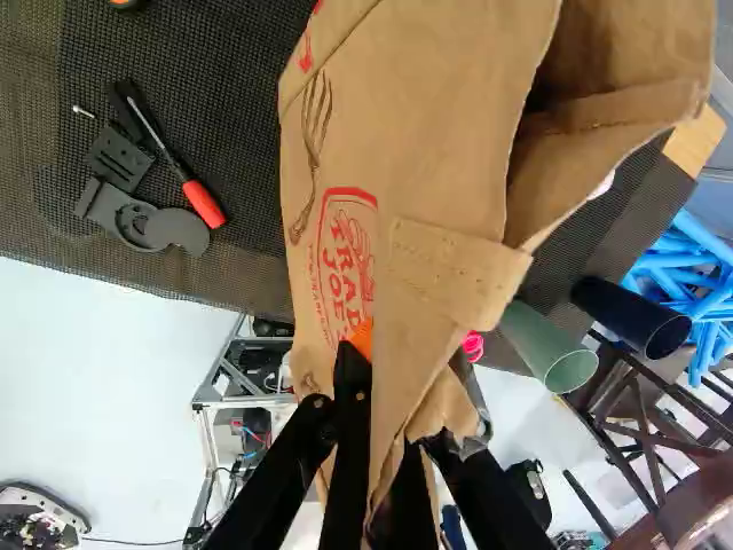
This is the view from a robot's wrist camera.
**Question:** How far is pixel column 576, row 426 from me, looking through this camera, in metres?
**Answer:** about 1.976 metres

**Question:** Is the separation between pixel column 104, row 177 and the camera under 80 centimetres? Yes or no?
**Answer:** yes

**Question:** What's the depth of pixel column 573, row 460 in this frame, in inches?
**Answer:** about 86.9 inches

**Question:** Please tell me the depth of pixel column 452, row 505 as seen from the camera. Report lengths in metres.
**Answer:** about 2.059 metres

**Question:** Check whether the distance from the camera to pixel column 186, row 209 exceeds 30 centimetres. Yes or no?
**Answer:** yes

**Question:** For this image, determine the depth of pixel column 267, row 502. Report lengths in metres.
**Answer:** about 0.086 metres

